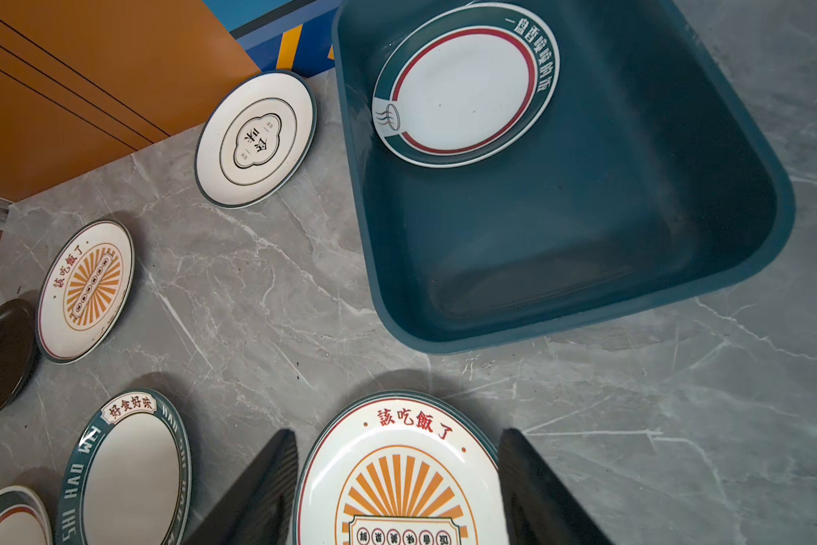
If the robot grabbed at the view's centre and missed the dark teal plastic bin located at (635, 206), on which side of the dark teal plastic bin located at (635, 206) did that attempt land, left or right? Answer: Left.
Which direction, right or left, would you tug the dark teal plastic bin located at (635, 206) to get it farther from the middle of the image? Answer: Right.
